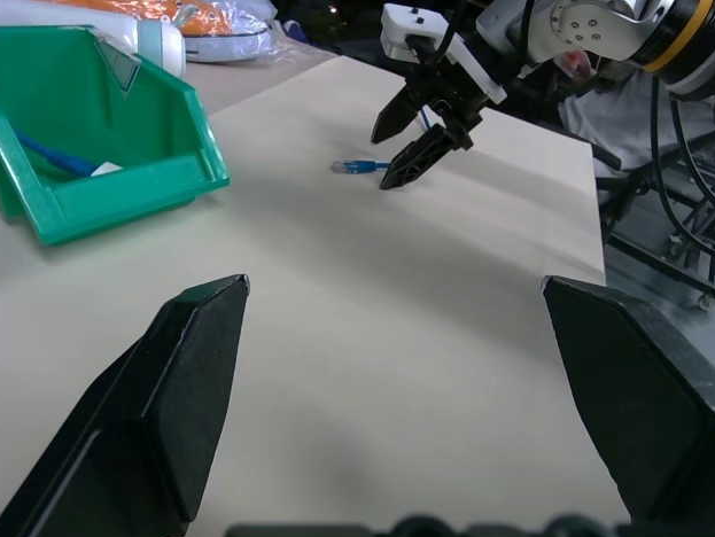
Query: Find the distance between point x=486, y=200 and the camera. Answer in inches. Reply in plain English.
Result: Looking through the camera, point x=486, y=200 is about 16.6 inches away.
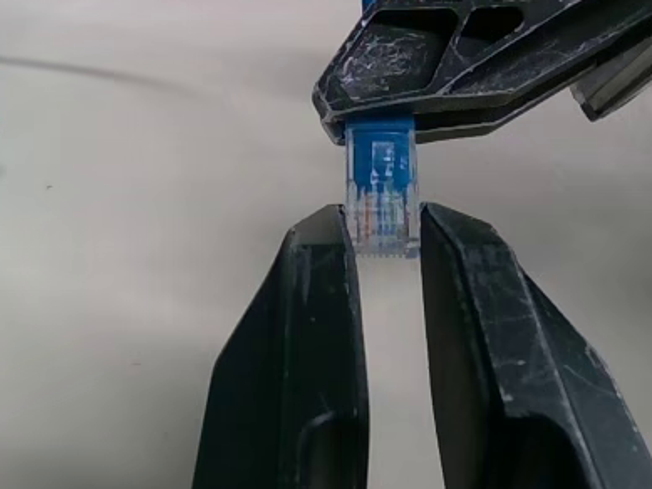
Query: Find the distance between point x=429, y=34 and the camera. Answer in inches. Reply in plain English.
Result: Looking through the camera, point x=429, y=34 is about 3.9 inches away.
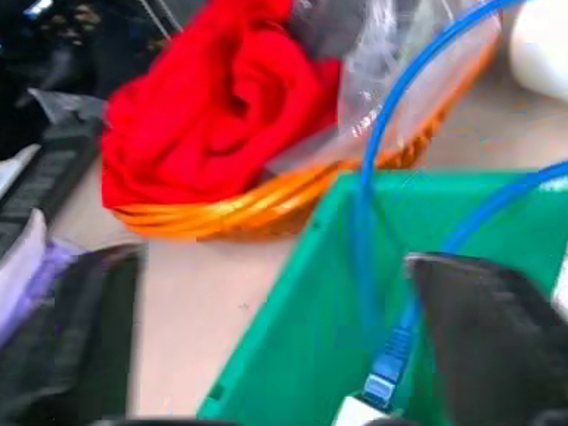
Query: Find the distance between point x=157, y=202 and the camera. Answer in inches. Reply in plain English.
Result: Looking through the camera, point x=157, y=202 is about 13.2 inches away.
